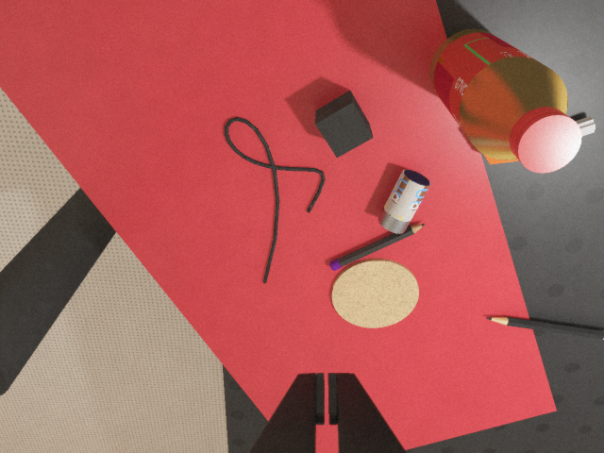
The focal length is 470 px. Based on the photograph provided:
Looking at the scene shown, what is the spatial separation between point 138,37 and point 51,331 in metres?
1.304

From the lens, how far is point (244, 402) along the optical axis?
0.573m

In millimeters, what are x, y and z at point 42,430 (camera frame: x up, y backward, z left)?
(-702, -1668, 889)

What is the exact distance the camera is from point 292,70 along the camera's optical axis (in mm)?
363

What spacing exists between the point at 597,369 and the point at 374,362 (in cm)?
25.5

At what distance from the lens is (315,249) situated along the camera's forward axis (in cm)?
44.9

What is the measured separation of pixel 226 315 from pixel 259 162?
18.0cm

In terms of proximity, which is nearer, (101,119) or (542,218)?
(101,119)

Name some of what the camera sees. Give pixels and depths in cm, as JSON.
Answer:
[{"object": "battery", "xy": [404, 201], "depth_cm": 39.0}, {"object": "coaster", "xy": [375, 293], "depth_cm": 46.9}, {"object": "bottle", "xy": [505, 101], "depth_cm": 24.5}, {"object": "cube", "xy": [343, 124], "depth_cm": 35.1}, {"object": "pencil", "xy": [374, 247], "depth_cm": 43.5}]

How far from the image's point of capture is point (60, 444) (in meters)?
1.708

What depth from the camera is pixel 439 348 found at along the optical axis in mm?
513

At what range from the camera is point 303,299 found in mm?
482

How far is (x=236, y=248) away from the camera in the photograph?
17.79 inches

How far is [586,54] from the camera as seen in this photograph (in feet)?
1.147

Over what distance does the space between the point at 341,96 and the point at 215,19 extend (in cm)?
10.7

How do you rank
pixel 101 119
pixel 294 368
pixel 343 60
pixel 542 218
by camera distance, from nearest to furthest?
pixel 343 60 → pixel 101 119 → pixel 542 218 → pixel 294 368

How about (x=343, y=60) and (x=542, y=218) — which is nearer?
(x=343, y=60)

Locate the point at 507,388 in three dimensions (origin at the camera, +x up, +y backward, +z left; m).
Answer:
(-0.188, -0.543, -0.239)
